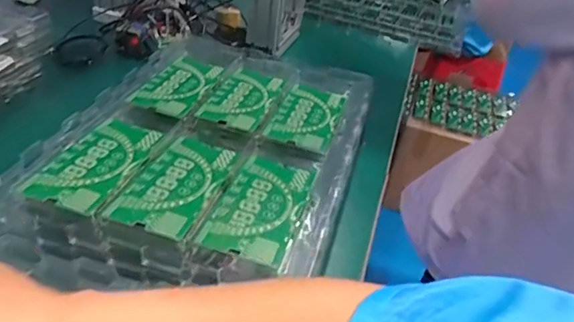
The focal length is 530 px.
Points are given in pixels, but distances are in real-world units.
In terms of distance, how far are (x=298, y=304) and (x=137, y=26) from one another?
114.5cm

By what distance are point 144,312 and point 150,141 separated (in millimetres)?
569

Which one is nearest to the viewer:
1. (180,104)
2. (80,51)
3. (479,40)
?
(180,104)

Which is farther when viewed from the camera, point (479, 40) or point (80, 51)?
point (479, 40)

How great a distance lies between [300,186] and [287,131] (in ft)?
0.45

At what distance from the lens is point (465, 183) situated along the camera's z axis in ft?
3.41

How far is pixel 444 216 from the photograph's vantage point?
3.620ft

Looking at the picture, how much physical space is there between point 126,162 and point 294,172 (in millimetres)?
255

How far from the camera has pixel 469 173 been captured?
3.383 ft

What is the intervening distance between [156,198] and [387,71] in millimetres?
984

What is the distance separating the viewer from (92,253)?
2.156 ft

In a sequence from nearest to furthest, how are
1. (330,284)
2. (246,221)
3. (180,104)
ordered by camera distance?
(330,284) < (246,221) < (180,104)

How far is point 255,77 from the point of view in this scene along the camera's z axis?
3.431 feet

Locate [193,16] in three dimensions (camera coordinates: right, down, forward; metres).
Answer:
(-0.235, -0.362, 1.320)

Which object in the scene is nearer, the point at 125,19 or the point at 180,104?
the point at 180,104

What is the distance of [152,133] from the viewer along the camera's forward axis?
851mm

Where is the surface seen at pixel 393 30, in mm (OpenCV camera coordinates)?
(303, -371, 1501)

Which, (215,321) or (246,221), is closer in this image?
(215,321)

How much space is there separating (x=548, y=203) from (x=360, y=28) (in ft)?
2.50

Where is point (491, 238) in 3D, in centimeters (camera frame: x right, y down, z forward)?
(40.7, 15.4, 105.4)

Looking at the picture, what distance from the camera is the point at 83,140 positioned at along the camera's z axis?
81.7cm

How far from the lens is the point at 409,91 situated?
5.939 ft

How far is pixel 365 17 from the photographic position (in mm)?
1514
